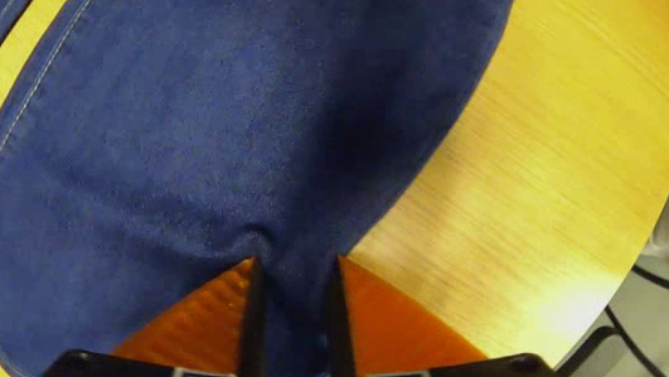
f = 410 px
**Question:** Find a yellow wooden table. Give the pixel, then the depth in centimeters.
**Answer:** column 582, row 61, 13.0 centimeters

